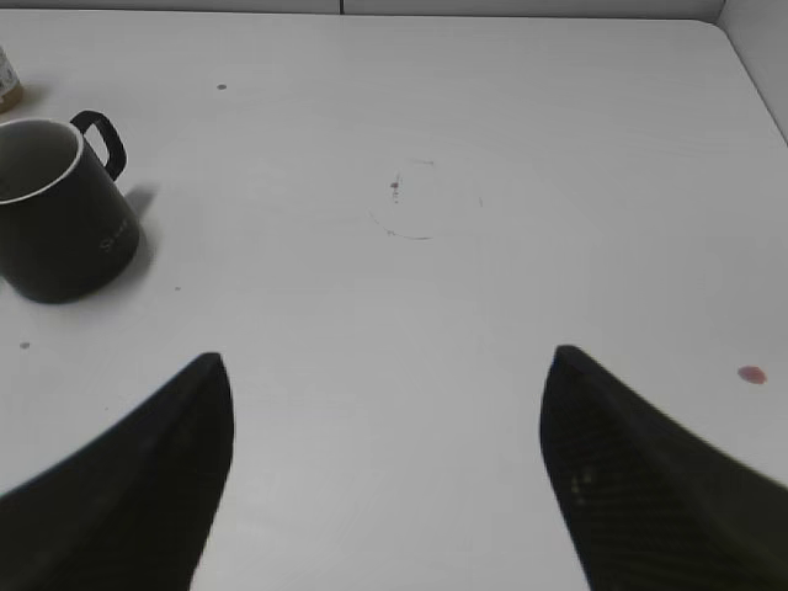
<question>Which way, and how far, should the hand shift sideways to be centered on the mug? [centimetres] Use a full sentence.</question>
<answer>The lateral move that lines the hand up with the mug is 18.6cm to the left.</answer>
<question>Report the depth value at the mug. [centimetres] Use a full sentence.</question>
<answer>Relative to the camera, the mug sits at a depth of 36.0cm.</answer>
